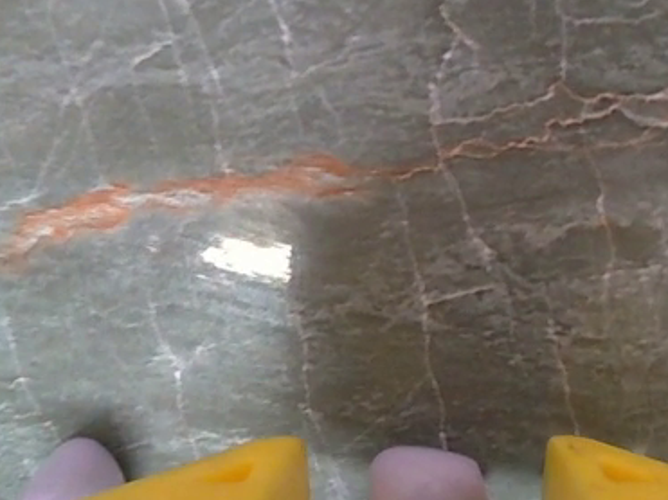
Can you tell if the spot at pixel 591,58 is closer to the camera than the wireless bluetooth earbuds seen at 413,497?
yes

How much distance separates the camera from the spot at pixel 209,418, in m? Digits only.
0.111

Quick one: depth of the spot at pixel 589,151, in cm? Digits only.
8.0

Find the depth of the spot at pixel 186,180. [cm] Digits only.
9.7

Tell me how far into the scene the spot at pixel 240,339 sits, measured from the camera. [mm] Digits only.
104

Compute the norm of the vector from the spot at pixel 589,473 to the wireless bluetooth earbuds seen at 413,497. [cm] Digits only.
3.1

